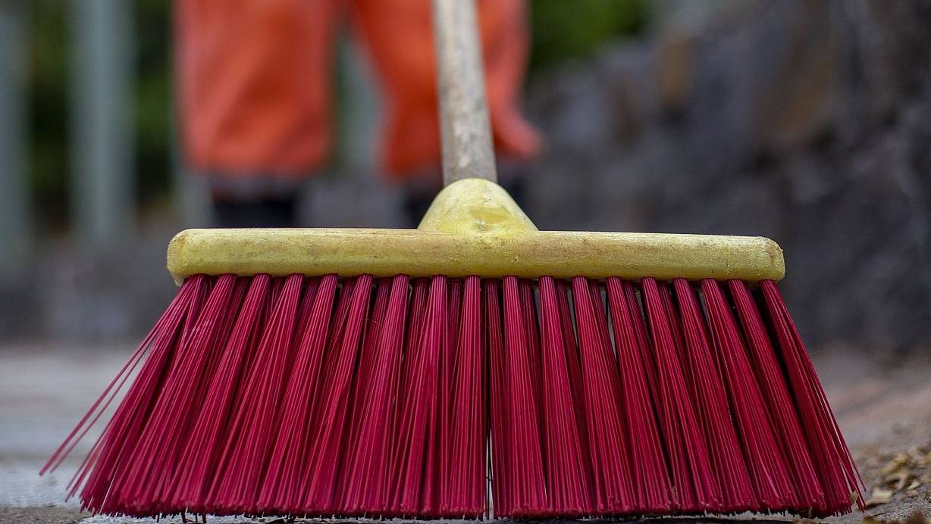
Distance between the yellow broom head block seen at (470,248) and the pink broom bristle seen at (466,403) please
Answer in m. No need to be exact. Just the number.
0.08
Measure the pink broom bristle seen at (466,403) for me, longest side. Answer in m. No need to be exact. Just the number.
0.36
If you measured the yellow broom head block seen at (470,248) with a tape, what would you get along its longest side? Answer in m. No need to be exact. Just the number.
0.30
